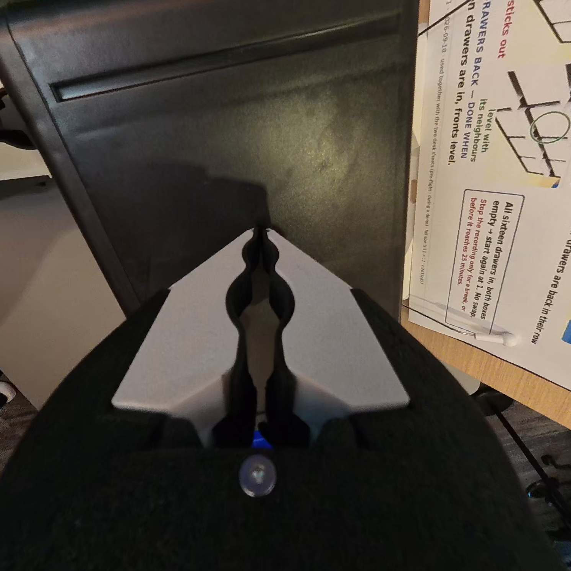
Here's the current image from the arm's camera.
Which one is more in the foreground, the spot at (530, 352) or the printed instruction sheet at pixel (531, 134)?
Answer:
the printed instruction sheet at pixel (531, 134)
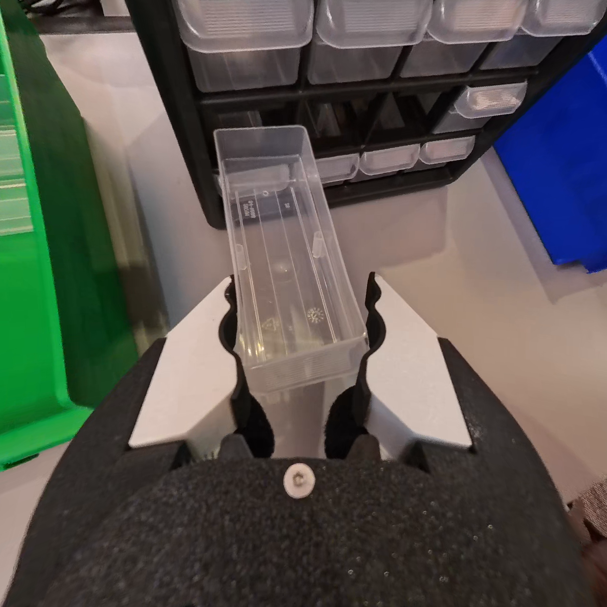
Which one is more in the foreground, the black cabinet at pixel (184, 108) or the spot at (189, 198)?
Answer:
the black cabinet at pixel (184, 108)
